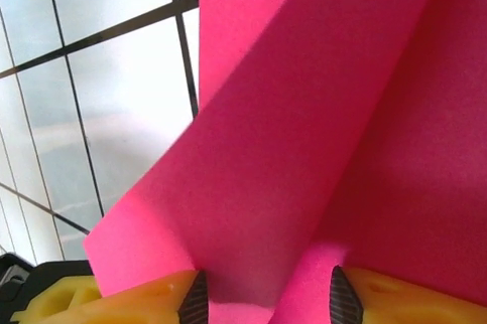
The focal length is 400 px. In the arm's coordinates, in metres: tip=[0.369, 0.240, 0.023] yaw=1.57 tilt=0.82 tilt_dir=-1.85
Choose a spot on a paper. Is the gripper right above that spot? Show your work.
Paper: pixel (444, 148)
Spot straight below the gripper: (280, 282)
Offset right in the picture ≈ 0.031 m
Offset up in the picture ≈ 0.037 m
Picture right, in the arm's axes = (cos(yaw), sin(yaw)) = (cos(1.57), sin(1.57)) = (0.001, 1.000)
Picture up, in the arm's axes = (-sin(yaw), cos(yaw)) = (-1.000, 0.001)
Move = offset right × picture right + offset up × picture up = 0.031 × (0.001, 1.000) + 0.037 × (-1.000, 0.001) = (-0.037, 0.031) m
New position = tip + move = (0.369, 0.240) + (-0.037, 0.031) = (0.332, 0.271) m
Distance to move = √((-0.037)² + 0.031²) = 0.048 m
Lined up (within 0.02 m)? 0.048 ≥ 0.02, so no
